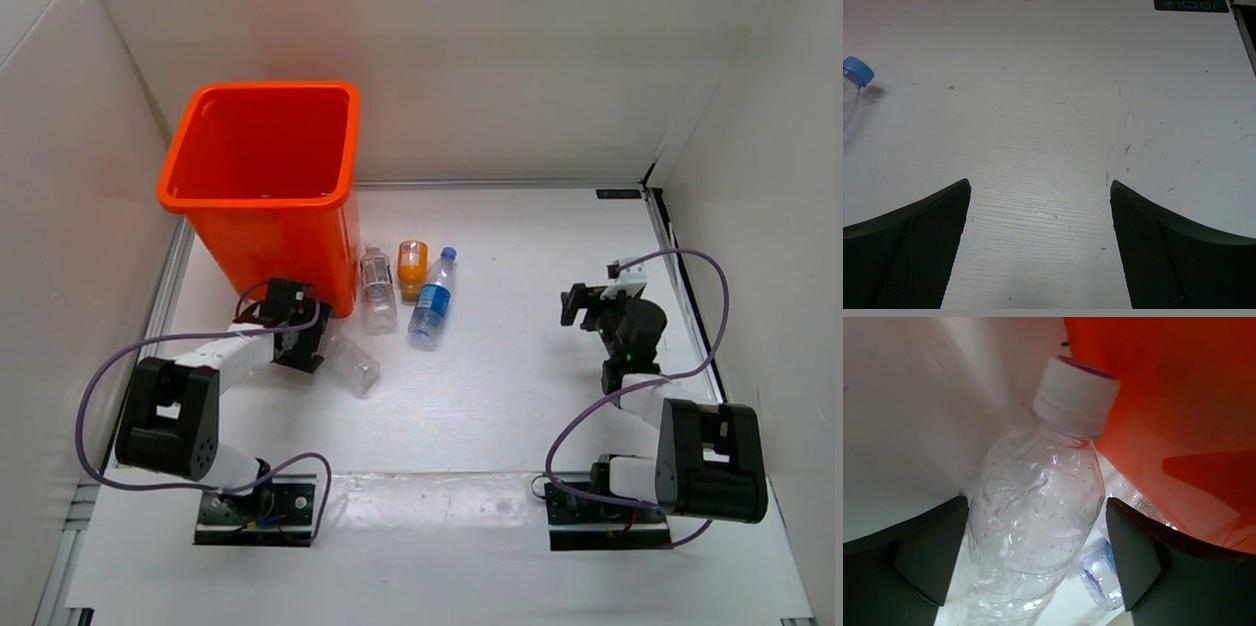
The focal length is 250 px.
lateral gap from the gripper to the blue cap at (856, 70) (centimetres): 22 left
the blue cap at (856, 70) depth along approach from fingertips (centimetres): 18
